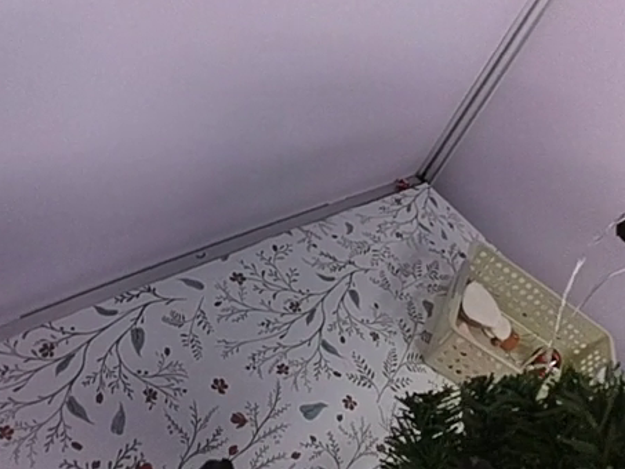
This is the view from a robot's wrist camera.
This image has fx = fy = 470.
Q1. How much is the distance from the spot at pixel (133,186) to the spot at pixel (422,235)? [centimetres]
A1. around 50.0 centimeters

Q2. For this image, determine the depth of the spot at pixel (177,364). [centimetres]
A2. around 44.2 centimeters

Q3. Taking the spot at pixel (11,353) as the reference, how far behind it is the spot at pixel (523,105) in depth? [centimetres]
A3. around 41.4 centimeters

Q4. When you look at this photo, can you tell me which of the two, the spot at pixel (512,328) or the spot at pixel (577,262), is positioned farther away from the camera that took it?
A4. the spot at pixel (577,262)

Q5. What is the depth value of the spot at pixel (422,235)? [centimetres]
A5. around 77.1 centimeters

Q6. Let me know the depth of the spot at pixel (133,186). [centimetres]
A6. around 42.0 centimeters

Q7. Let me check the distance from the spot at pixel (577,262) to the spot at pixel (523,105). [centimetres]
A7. around 31.4 centimeters

